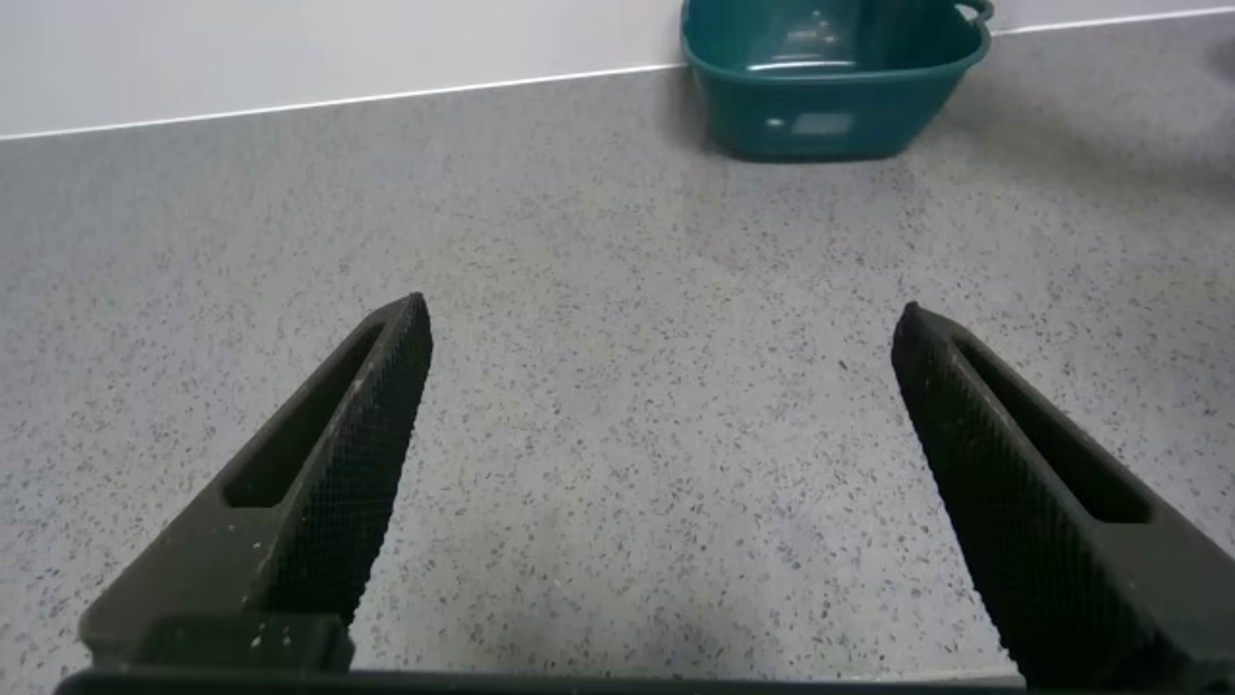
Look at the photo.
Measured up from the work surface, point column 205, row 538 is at 7.7 inches.
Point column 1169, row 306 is 0.0 inches above the work surface.
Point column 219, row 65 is 2.0 inches above the work surface.
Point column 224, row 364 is 0.0 inches above the work surface.
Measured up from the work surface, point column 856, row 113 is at 1.8 inches.
